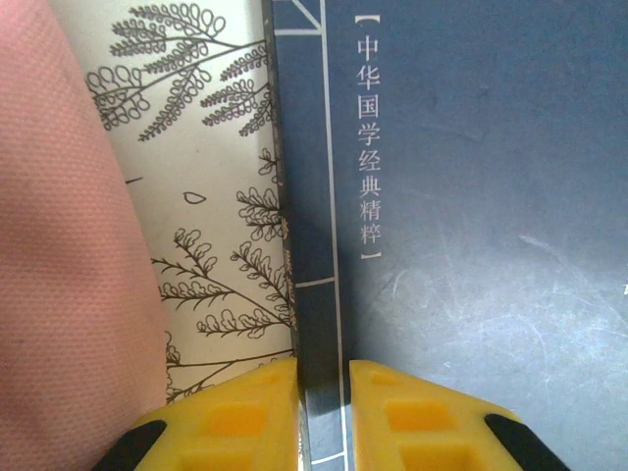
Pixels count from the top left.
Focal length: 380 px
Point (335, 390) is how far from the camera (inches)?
About 3.7 in
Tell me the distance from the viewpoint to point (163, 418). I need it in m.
About 0.065 m
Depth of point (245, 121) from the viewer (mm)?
About 77 mm
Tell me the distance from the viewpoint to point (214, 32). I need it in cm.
About 7.1 cm
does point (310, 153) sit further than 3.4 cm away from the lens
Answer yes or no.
Yes
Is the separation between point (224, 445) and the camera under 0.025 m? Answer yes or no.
No
